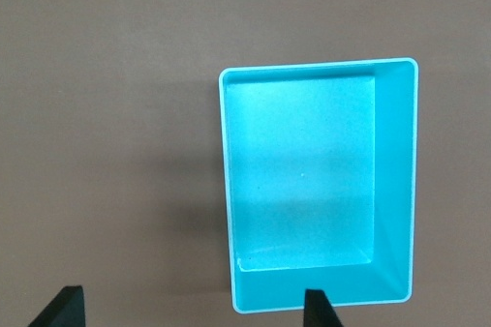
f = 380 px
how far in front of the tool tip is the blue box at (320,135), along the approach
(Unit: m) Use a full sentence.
In the gripper's forward direction, the gap from the tips to the blue box at (320,135) measures 0.401 m.
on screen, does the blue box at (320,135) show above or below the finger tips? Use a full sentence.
The blue box at (320,135) appears above the finger tips in the photo.
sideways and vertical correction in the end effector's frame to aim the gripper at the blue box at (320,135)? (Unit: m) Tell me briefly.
You'd move 0.160 m to the right and 0.053 m up.
